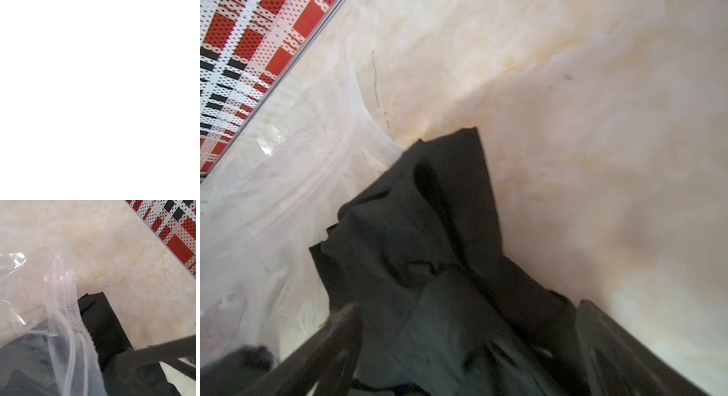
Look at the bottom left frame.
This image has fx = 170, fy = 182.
Q1. depth from camera for the surface at (160, 290)
A1. 12.7 in

Q2. depth from camera for the surface at (135, 276)
A2. 12.6 in

Q3. depth from camera for the surface at (79, 226)
A3. 13.4 in

Q4. depth from camera for the surface at (107, 228)
A4. 14.4 in

Q5. depth from camera for the surface at (17, 217)
A5. 11.7 in

Q6. depth from camera for the surface at (123, 372)
A6. 4.8 in

Q7. So how far away from us is the surface at (152, 393) in this picture?
A7. 4.1 in

Q8. Taking depth into account, what's the distance between the surface at (17, 217) and the surface at (79, 226)?
A8. 4.4 in

